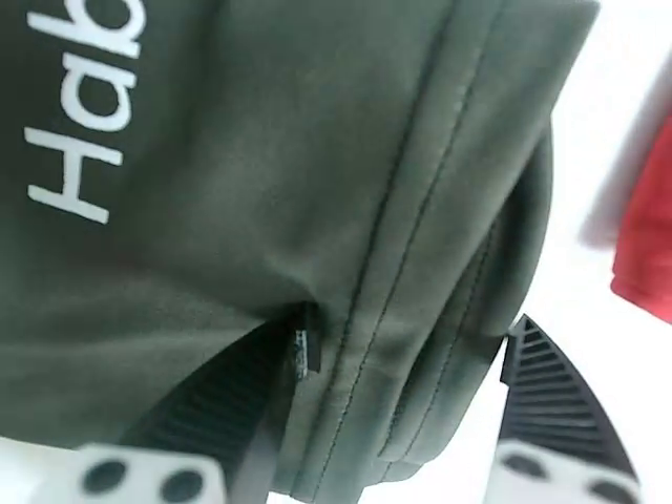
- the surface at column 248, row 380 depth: 10.0cm
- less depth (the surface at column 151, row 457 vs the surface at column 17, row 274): The surface at column 151, row 457
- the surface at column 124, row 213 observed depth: 10.3cm
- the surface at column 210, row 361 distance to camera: 10.5cm
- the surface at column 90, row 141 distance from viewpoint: 9.5cm
